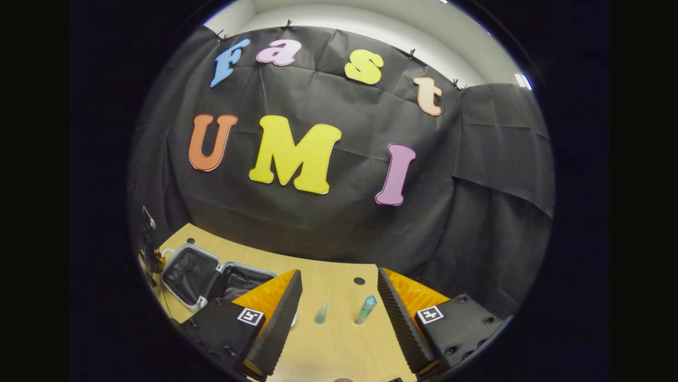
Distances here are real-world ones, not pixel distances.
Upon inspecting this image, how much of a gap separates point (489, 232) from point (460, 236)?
0.20 metres

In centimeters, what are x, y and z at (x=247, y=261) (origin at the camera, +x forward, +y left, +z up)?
(68.9, 40.8, -34.4)

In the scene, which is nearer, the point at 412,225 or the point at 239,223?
the point at 239,223

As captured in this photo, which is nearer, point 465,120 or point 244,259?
point 244,259

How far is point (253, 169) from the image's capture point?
0.72 metres

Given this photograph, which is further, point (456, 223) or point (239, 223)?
point (456, 223)

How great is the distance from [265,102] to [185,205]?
682 mm

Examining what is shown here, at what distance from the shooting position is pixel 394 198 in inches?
32.11

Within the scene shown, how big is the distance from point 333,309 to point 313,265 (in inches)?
11.69

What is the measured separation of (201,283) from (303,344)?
1.250ft

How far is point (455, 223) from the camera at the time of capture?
926 millimetres

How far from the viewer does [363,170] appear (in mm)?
774

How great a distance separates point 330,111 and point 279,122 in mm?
226

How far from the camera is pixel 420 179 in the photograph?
886 millimetres

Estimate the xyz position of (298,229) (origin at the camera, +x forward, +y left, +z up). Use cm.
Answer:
(79.0, 18.0, -19.2)

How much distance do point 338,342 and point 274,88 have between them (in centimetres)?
114.3

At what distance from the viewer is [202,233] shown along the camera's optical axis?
72.2 cm

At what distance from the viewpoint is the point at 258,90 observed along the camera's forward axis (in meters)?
0.68

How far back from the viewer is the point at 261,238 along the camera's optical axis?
0.79m

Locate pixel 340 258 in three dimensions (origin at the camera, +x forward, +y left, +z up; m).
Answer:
(0.867, -0.012, -0.379)

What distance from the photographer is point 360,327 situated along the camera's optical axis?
459 millimetres
